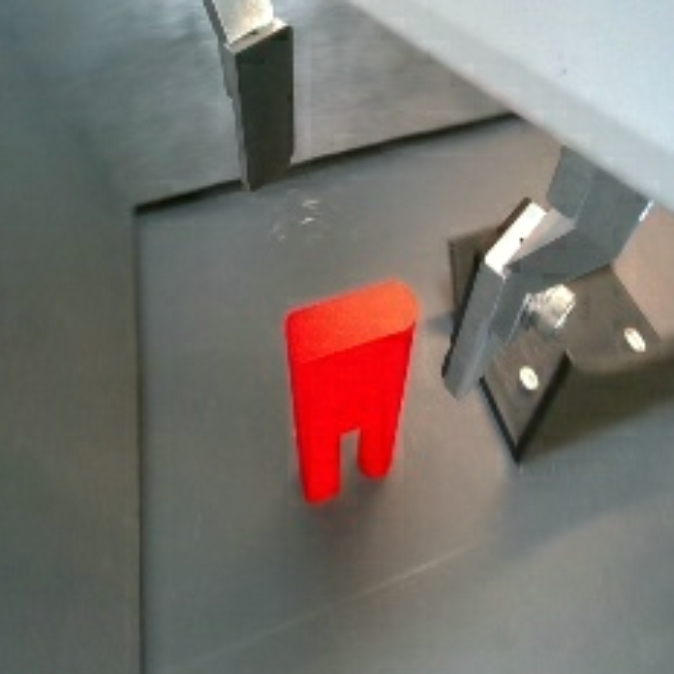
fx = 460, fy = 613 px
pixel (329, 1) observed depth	14.3 inches
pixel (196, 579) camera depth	9.0 inches
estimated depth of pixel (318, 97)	14.4 inches
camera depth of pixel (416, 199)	14.3 inches
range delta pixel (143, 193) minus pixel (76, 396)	4.3 inches
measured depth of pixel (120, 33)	13.1 inches
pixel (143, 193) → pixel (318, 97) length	5.8 inches
